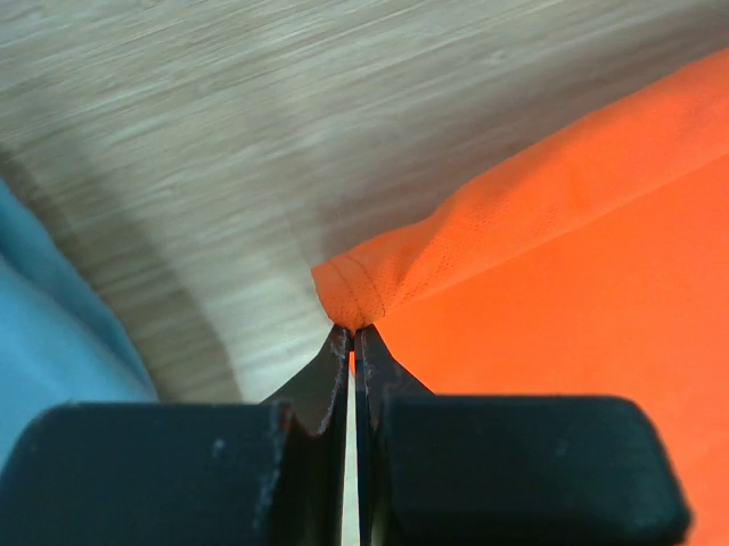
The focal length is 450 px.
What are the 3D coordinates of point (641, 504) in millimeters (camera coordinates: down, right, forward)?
(15, 19, 30)

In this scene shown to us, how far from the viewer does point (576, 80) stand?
228mm

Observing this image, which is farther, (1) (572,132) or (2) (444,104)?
(2) (444,104)

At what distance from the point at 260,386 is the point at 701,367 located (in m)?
0.244

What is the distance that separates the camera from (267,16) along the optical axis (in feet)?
0.698

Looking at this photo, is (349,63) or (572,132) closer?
(572,132)

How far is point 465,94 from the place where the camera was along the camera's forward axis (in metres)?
0.226

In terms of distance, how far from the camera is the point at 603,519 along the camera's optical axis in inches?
1.15

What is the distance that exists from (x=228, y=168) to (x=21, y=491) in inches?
8.33

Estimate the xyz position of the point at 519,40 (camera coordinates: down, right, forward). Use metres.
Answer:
(-0.118, 0.078, 0.222)

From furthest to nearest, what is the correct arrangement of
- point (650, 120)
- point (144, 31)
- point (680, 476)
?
point (680, 476) → point (144, 31) → point (650, 120)

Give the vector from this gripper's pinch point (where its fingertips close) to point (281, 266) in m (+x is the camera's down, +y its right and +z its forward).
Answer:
(-0.023, -0.041, 0.086)

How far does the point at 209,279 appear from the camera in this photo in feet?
0.769

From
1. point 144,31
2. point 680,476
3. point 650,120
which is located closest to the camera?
point 650,120

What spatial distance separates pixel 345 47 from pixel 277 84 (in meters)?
0.038

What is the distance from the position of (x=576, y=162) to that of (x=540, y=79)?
76 mm

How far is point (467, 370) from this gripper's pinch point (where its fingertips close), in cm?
10.3

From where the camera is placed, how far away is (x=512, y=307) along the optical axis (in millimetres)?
224

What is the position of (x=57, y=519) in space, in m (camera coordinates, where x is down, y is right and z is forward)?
(0.016, -0.020, 0.029)

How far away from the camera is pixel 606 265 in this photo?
0.225 m

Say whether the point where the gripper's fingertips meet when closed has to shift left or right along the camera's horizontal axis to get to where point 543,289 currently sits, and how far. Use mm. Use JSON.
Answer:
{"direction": "right", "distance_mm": 93}

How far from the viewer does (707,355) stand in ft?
0.796

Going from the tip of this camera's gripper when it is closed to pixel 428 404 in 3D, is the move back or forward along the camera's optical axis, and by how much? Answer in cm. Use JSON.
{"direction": "back", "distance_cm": 11.5}

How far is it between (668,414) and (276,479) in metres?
0.293

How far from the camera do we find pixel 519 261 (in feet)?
0.721

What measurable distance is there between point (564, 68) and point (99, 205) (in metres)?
0.246

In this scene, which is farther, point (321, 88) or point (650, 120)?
point (321, 88)
